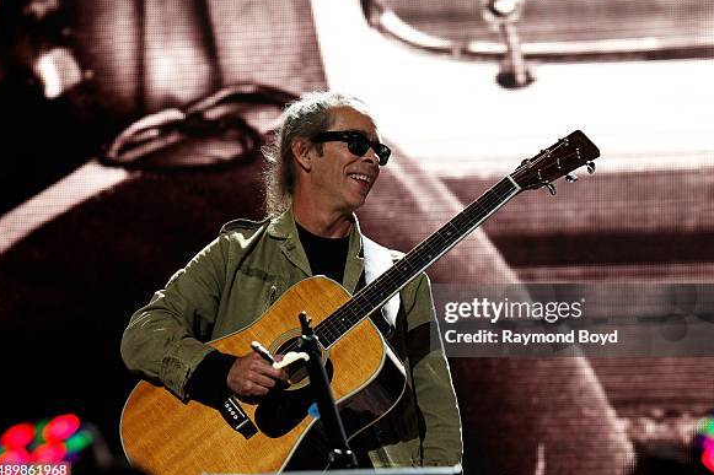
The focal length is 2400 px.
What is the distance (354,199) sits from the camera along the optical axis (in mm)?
8547

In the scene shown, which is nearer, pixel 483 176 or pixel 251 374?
pixel 251 374

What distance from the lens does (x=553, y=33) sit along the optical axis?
33.5 feet

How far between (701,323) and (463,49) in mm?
1554

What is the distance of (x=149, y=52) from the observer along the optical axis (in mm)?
10822

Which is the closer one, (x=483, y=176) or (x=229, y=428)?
(x=229, y=428)

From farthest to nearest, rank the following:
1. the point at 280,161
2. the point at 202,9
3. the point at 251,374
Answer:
1. the point at 202,9
2. the point at 280,161
3. the point at 251,374

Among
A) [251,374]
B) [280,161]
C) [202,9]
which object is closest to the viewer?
[251,374]

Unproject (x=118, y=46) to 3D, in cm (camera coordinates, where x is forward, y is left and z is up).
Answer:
(1087, 108, 87)

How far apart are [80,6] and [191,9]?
520 millimetres

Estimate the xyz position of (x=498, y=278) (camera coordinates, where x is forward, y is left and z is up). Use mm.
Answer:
(10194, -600, -172)

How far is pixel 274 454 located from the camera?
785cm

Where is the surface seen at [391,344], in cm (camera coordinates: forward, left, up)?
(832, -12, -37)

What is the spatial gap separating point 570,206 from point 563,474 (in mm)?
1124

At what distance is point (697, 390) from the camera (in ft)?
32.4

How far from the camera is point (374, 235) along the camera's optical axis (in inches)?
409

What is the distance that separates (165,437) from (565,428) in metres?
2.50

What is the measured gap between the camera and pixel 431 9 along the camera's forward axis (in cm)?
1030

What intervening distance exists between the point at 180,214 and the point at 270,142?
1.71 ft

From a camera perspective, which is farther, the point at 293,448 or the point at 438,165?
the point at 438,165

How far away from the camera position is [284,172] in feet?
29.9

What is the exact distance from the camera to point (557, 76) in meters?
10.2

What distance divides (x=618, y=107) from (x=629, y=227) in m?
0.52
